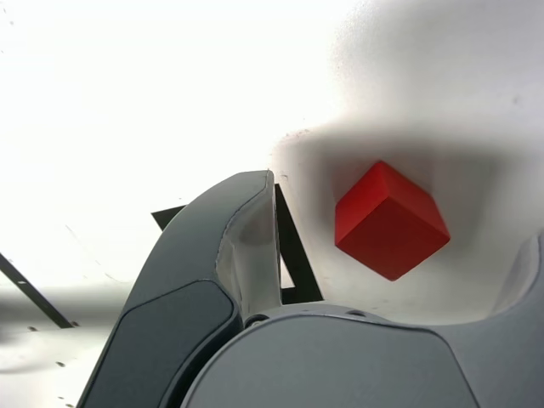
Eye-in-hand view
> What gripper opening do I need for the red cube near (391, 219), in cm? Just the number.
5.4
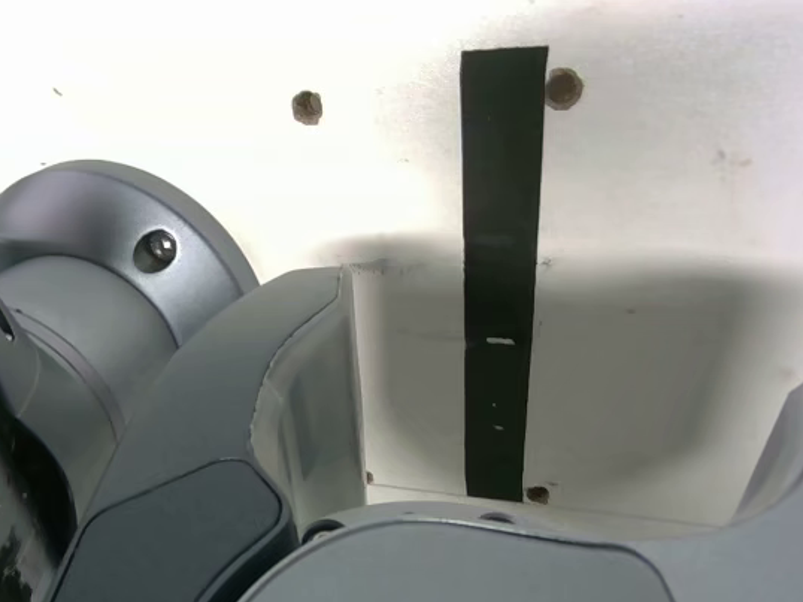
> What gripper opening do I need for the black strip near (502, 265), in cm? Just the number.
1.9
